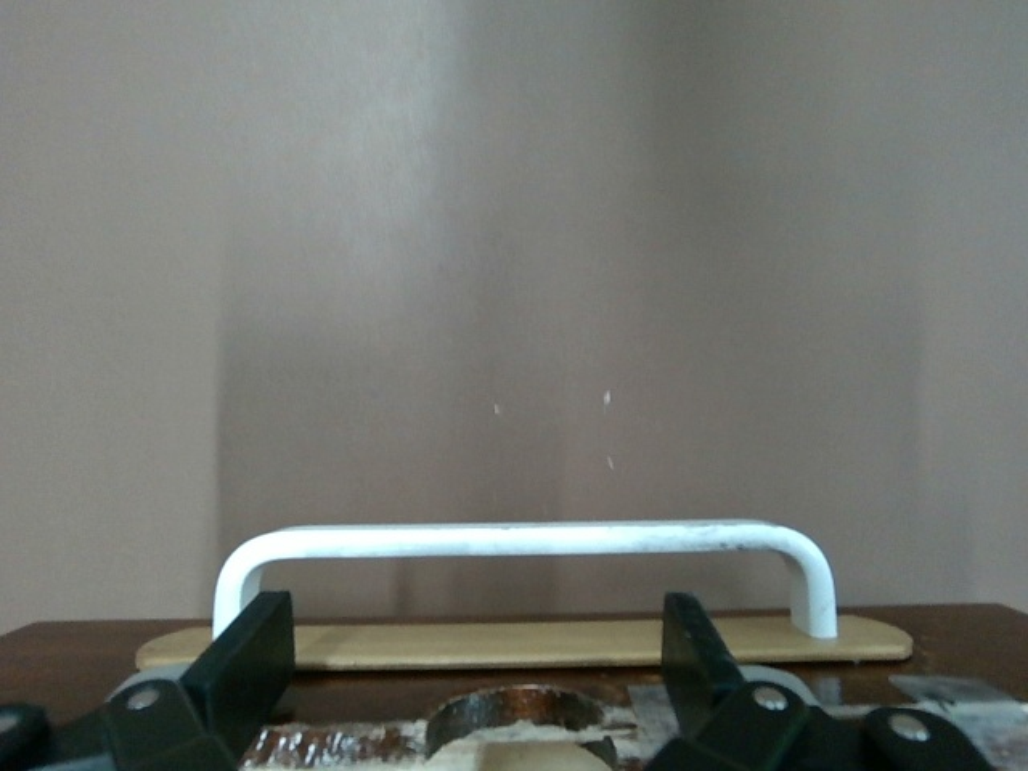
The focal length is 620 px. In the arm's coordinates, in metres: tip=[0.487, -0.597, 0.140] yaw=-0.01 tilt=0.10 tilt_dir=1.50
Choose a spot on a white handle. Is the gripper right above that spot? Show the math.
White handle: at (511, 538)
Going straight down, the gripper lands at: (480, 625)
Error right in the image ~ 0.009 m
Error up in the image ~ 0.020 m
Image right, in the arm's axes = (cos(yaw), sin(yaw)) = (cos(-0.01), sin(-0.01)) = (1.000, -0.010)
Image up, in the arm's axes = (-sin(yaw), cos(yaw)) = (0.010, 1.000)
Move = error right * image right + error up * image up = 0.009 * (1.000, -0.010) + 0.020 * (0.010, 1.000) = (0.009, 0.020) m
Goal = tip + move = (0.487, -0.597) + (0.009, 0.020) = (0.496, -0.577) m
Length of the move = sqrt(0.009**2 + 0.020**2) = 0.022 m
Lined up (within 0.02 m)? 0.022 >= 0.02, so no
